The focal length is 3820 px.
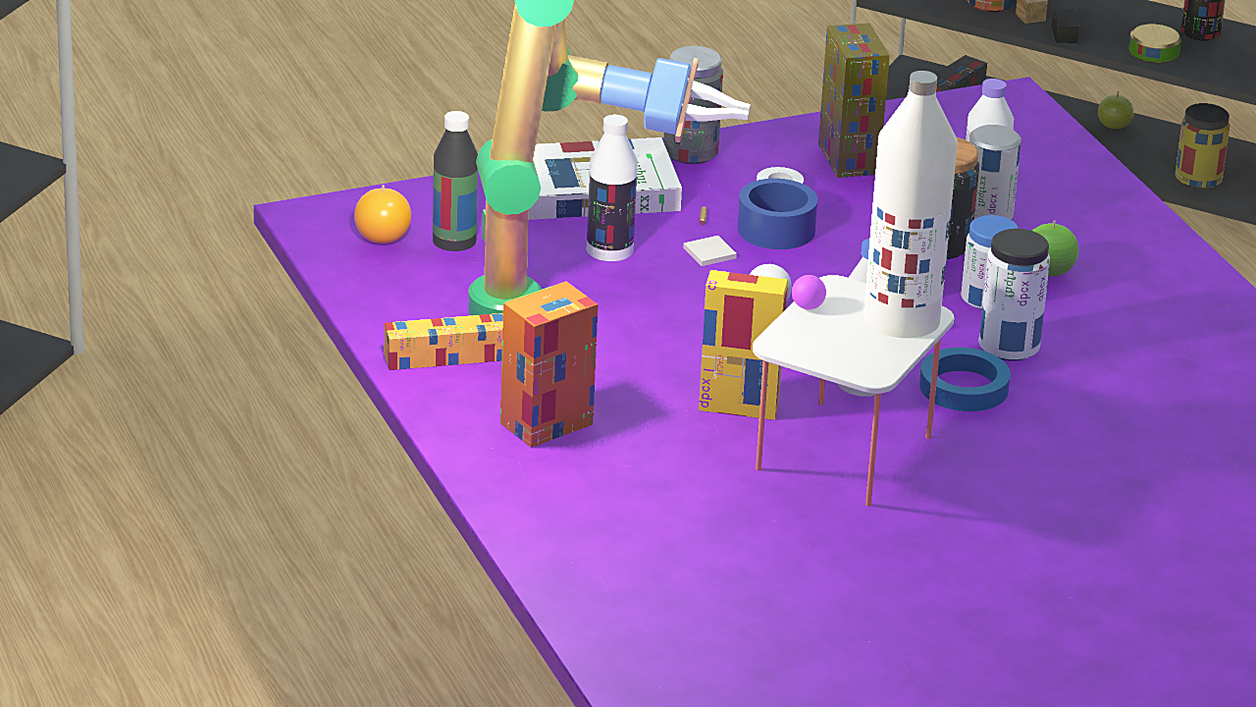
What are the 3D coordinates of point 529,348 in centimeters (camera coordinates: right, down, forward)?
(-11.3, -0.6, 436.8)

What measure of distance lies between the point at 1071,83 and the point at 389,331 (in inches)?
100.51

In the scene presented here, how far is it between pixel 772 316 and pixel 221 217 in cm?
204.9

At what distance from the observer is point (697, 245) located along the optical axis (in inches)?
190.24

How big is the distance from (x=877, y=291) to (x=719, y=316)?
0.208 meters

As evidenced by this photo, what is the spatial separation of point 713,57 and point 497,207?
53.9cm

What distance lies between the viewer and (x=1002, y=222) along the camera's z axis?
4.716 meters

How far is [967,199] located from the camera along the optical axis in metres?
4.801

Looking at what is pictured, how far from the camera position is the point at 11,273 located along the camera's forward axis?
20.051ft

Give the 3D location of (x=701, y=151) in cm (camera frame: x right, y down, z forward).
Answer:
(9.6, -26.4, 501.6)

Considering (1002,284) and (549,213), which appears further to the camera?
(549,213)

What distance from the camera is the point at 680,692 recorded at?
13.249 ft

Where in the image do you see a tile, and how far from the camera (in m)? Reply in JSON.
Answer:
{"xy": [709, 250], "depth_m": 4.823}

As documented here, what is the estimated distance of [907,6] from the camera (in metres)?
6.531

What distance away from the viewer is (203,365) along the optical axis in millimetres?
5898

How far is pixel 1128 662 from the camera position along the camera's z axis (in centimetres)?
411.8

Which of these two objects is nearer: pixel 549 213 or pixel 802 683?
pixel 802 683

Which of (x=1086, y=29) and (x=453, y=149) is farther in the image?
(x=1086, y=29)

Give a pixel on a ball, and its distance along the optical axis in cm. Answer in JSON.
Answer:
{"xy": [809, 292], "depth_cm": 437.0}
